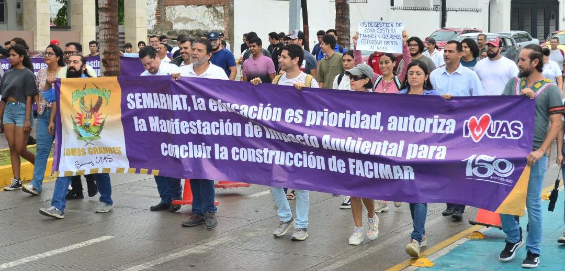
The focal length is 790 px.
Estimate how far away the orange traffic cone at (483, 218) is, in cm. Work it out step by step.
Edges: (468, 221), (502, 227)
Physical span ~ 33.1 cm
Span in the image = sqrt((502 - 468)**2 + (227 - 221)**2) = 35 px
Depth = focal length * physical span / span in the image = 790 * 33.1 / 35 = 747.1 cm
